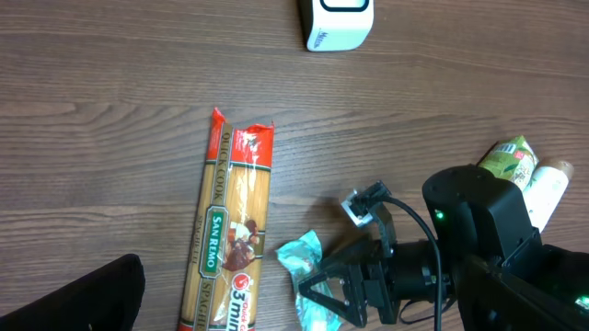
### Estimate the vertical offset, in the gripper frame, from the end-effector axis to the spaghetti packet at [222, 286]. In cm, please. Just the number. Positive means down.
19.1

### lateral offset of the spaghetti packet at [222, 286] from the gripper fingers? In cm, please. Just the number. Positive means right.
-8.1

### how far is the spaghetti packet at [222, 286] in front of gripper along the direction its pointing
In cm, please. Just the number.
16.5

